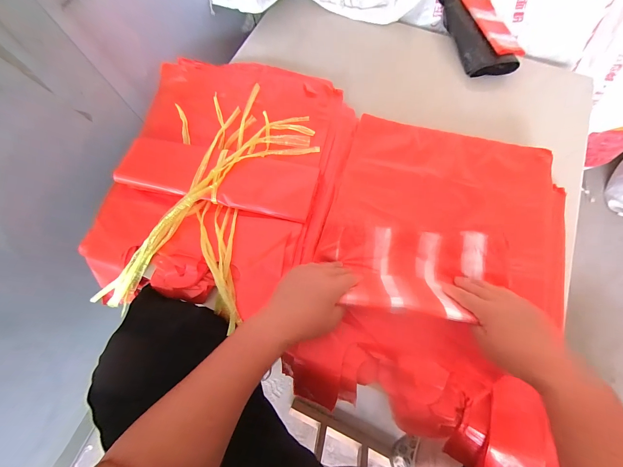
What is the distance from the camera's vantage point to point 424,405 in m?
0.367

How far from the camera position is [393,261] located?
43.6 cm

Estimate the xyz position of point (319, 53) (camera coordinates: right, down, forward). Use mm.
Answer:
(21, -463, 678)

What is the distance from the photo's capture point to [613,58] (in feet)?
2.188

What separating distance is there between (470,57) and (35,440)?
143.2cm

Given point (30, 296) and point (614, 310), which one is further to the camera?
point (614, 310)

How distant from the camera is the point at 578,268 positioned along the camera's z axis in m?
0.890

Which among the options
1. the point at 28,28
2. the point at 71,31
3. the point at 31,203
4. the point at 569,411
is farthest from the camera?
the point at 31,203

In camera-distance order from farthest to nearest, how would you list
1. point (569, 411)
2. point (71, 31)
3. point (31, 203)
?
point (31, 203), point (71, 31), point (569, 411)

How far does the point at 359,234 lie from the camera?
0.439 m

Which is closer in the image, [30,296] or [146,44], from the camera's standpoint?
[146,44]

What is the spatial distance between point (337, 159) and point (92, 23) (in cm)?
47.3

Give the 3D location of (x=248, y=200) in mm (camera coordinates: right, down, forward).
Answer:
(-111, -58, 465)

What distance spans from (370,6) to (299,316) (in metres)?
0.782

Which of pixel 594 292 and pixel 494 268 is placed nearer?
pixel 494 268

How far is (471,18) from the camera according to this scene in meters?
0.593

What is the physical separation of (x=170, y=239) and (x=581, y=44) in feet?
3.380

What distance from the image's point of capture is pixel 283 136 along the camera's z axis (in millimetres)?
525

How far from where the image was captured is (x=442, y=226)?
17.30 inches

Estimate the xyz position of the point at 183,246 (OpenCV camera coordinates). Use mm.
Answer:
(-213, 21, 441)

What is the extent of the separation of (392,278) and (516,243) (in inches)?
8.17

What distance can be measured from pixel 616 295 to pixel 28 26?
1.548 m

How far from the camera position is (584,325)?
841mm
